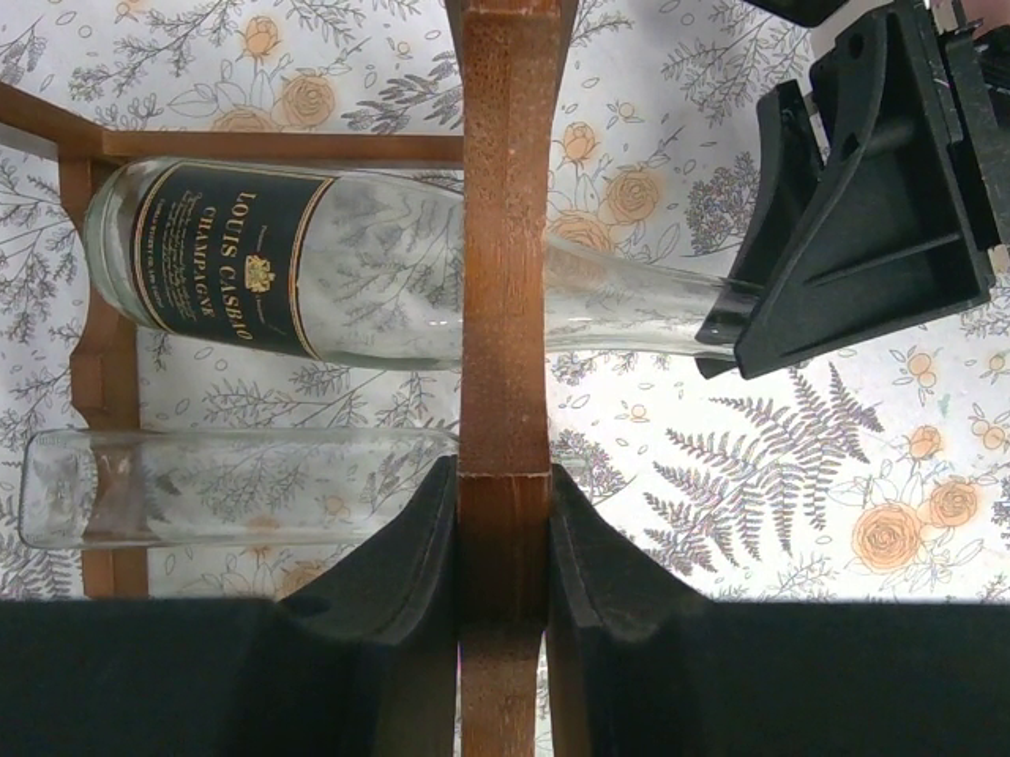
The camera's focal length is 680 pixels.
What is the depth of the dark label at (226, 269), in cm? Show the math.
Physical size ≈ 6.0 cm
Opposite edges: (220, 339), (236, 168)
Size in the image = √((236 - 220)² + (339 - 168)²) = 172 px
Distance = focal length × physical size / size in the image = 680 × 6.0 / 172 = 23.7 cm
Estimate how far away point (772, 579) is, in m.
0.384
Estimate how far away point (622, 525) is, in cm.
37.9
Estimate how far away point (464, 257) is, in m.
0.120
